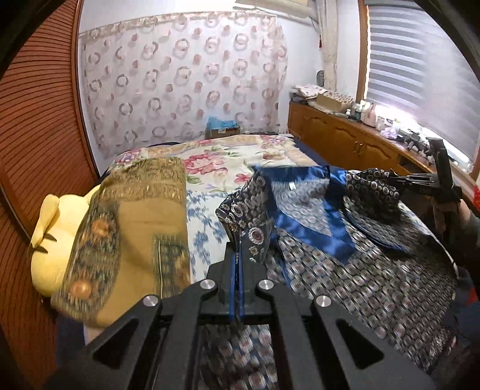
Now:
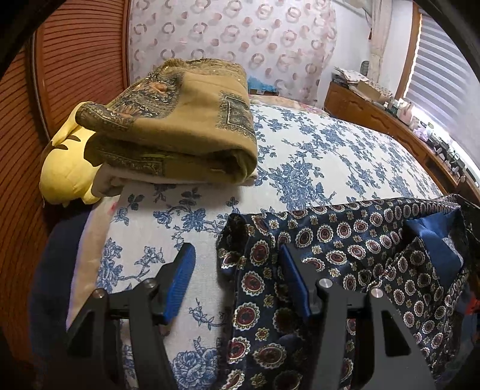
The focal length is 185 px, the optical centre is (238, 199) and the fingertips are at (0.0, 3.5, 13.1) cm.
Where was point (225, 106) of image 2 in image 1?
[157, 265]
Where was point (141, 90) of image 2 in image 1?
[87, 241]
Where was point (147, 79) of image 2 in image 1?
[89, 220]
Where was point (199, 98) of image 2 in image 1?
[135, 257]
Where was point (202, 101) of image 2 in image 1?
[138, 261]
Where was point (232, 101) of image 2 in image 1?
[165, 248]
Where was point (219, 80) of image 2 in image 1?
[151, 211]
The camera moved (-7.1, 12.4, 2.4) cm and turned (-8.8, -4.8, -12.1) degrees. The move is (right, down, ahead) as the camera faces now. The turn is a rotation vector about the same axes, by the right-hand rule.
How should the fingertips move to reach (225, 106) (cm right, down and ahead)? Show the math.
Match in image 1: (157, 265)
Lens distortion: too large to triangulate
Depth by eye ≈ 17.0 cm
Right of the camera ≈ -1.3 cm
Down from the camera ≈ -9.4 cm
From the fingertips = (right, down, depth) − fingertips = (-1.3, -9.4, 17.0) − (0.0, 3.5, 13.1) = (-1.3, -12.9, 3.9) cm
Between the fingers? no
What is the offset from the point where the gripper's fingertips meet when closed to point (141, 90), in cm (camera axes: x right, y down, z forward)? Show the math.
Match in image 1: (87, 241)
Lens distortion: too large to triangulate
Depth by eye ≈ 18.1 cm
Right of the camera ≈ -12.3 cm
Down from the camera ≈ -13.9 cm
From the fingertips = (right, down, depth) − fingertips = (-12.3, -13.9, 18.1) − (0.0, 3.5, 13.1) = (-12.3, -17.4, 5.0) cm
Between the fingers? no
